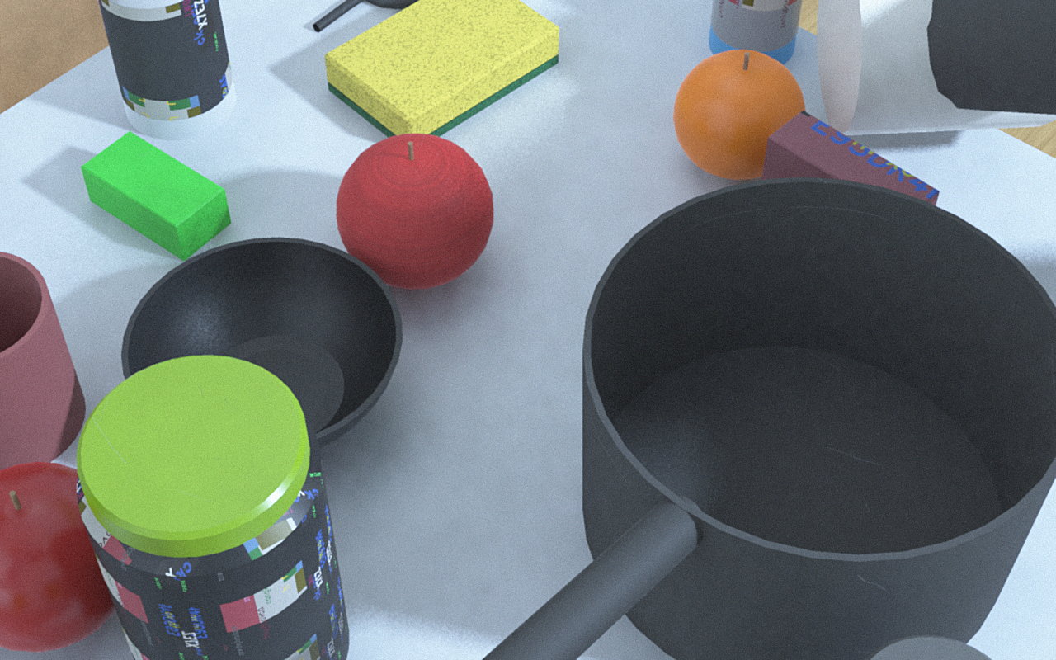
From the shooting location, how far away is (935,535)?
0.74 meters

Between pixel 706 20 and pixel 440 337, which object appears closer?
pixel 440 337

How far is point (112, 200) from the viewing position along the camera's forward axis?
0.86 m

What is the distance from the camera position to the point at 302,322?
2.679 feet

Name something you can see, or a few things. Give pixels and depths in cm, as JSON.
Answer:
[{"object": "jar", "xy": [212, 516], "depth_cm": 57.1}, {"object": "bowl", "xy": [278, 323], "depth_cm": 81.8}]

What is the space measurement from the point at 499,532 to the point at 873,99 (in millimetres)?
288

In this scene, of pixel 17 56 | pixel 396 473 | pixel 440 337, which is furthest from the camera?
pixel 17 56

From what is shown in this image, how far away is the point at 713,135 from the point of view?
0.85m

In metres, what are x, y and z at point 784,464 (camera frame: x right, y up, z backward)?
(0.119, -0.062, -0.768)

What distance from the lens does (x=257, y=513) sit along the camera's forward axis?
57.4 centimetres

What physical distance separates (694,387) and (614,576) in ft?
0.72

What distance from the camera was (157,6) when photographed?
0.84 meters

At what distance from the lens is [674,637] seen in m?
0.69

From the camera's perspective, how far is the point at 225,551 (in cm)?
58.0

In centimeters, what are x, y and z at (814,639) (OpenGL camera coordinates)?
(11.3, -12.3, -65.3)

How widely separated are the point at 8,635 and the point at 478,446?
0.23m

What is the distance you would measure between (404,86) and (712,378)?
244 millimetres

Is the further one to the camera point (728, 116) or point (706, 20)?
point (706, 20)
